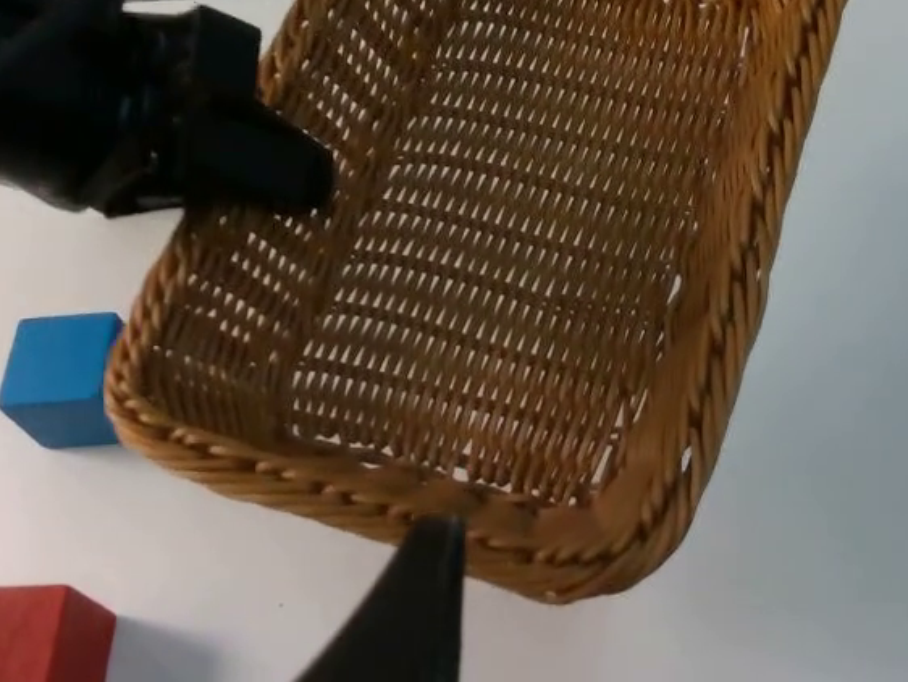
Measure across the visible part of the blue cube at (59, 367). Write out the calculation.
True size: about 7.0 cm
Opposite edges: (56, 448), (62, 316)
Size in the image = sqrt((62 - 56)^2 + (448 - 316)^2) = 132 px
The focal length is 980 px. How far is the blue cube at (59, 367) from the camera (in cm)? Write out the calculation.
Depth = focal length * true size / size in the image = 980 * 7.0 / 132 = 52.0 cm
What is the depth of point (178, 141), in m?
0.308
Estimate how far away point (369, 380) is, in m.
0.378
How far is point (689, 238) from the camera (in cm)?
39.1
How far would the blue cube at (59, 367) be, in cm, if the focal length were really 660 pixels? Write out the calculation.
Depth = focal length * true size / size in the image = 660 * 7.0 / 132 = 35.0 cm
